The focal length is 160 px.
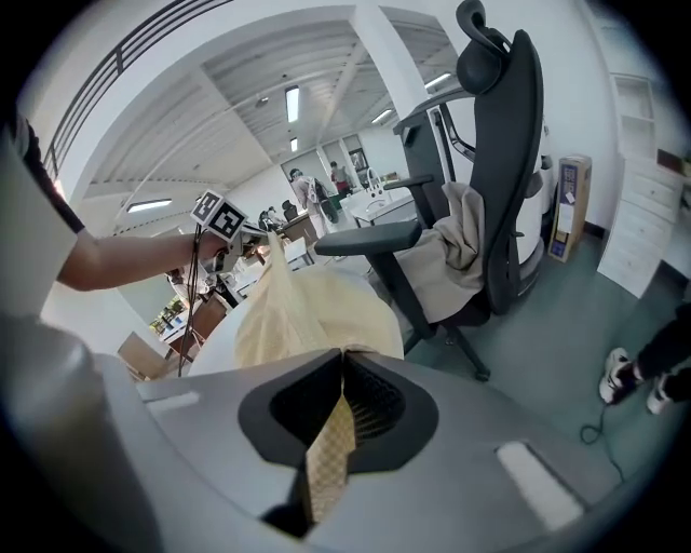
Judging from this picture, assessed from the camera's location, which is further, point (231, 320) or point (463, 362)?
point (463, 362)

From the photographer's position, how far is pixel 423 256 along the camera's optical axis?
0.435 meters

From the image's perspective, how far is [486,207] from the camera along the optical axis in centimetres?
34.2

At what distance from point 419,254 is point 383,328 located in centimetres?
30.8

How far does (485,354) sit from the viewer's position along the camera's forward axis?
57.2cm

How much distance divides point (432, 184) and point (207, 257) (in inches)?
35.89

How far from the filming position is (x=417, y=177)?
2.187ft

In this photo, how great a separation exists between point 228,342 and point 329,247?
0.326 metres

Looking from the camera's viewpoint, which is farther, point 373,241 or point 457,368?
point 457,368

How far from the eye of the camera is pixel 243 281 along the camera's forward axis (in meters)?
1.294

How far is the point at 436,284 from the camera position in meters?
0.389

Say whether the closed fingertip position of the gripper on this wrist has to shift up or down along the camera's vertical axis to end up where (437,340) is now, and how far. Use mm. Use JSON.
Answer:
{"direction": "down", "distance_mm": 327}

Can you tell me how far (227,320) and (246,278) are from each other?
3.468 feet

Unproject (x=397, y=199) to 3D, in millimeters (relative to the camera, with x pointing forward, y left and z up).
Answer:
(1290, -443, 594)

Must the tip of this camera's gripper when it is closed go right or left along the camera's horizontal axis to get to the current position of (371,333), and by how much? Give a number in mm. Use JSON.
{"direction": "right", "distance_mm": 41}

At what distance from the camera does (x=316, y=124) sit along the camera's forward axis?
354.9cm

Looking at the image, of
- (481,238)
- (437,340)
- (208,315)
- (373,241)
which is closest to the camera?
(373,241)

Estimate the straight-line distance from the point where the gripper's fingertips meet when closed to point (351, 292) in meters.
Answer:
0.180

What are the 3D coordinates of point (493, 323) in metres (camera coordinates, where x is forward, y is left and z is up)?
(0.663, -0.785, -0.288)

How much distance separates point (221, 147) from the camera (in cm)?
232.2

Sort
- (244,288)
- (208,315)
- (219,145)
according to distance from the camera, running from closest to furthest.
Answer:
(244,288), (208,315), (219,145)

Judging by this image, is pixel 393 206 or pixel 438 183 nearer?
pixel 438 183

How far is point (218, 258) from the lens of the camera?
0.294m

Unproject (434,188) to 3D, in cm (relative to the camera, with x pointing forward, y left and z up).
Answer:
(70.0, -43.9, 39.8)

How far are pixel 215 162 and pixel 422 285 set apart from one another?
15.187ft

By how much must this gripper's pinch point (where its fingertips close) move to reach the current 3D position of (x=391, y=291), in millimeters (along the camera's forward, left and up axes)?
(274, -116, 1)

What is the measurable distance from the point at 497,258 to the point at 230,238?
0.557 metres
